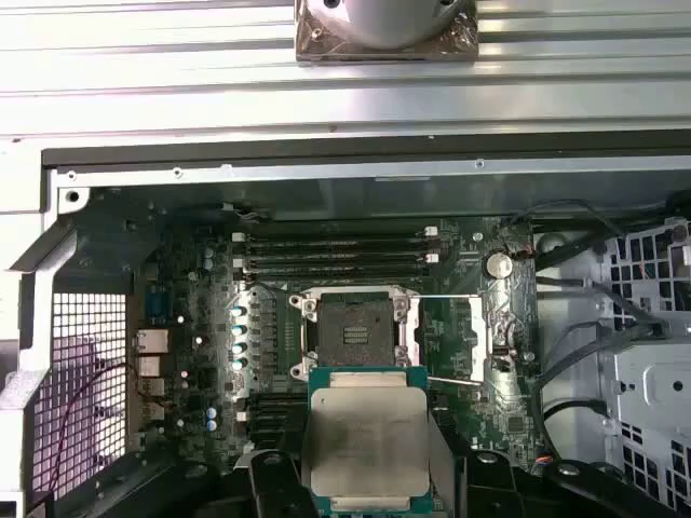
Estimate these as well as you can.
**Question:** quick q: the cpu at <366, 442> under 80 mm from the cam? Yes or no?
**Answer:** no

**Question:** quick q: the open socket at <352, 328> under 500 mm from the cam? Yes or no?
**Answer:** yes

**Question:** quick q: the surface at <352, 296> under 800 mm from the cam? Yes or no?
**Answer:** yes

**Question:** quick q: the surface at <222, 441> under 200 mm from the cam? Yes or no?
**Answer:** no

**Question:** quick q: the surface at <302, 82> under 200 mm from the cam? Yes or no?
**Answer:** no

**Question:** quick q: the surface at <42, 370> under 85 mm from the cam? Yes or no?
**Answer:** no

